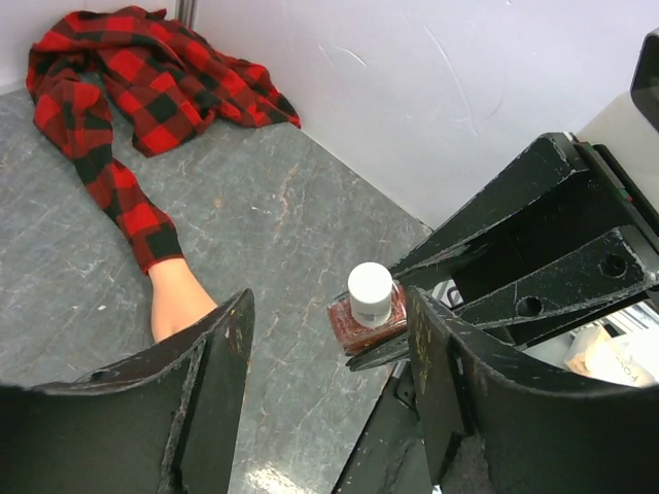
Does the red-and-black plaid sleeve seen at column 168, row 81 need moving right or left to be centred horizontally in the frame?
right
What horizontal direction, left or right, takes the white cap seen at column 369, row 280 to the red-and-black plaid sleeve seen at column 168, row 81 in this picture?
left
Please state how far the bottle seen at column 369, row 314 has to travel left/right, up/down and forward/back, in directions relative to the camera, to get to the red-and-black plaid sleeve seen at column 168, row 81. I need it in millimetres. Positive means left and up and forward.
(+278, +290, +486)
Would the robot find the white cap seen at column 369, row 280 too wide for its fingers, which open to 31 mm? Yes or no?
No
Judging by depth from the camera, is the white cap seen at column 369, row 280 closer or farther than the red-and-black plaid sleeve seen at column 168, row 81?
closer
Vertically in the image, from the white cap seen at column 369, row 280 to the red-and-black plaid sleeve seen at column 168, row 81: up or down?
up
